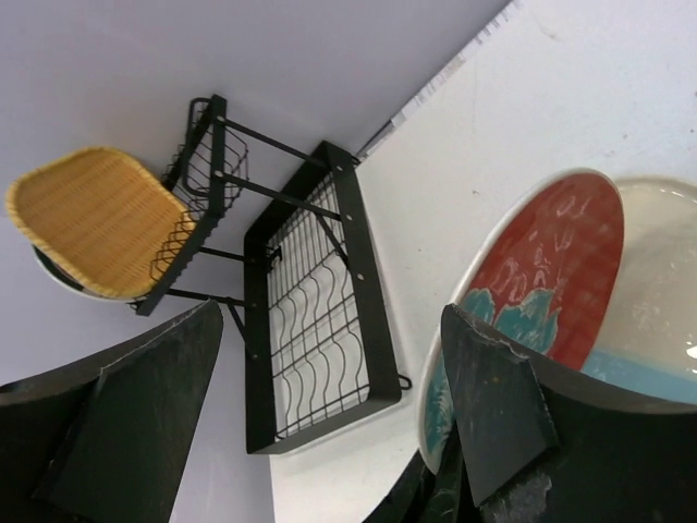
| fingertips → the plate seen at (538, 280) (centimeters) | 16.4 |
